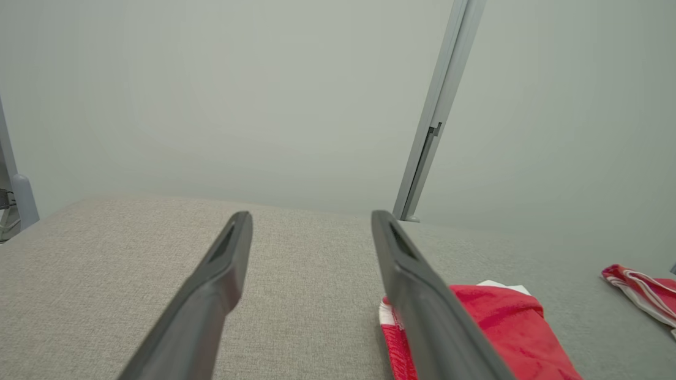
How far from the camera would you say the surface at (248, 21) is? Answer in inches.
24.0 in.
Next, the distance between the surface at (506, 104) and the surface at (7, 124). Answer in inches.
46.5 in.
Is the camera closer to the surface at (171, 339) than to the surface at (551, 346)? True or false?
True.
Need the closer of the surface at (98, 35) and the surface at (506, 104) to the camera.
The surface at (98, 35).
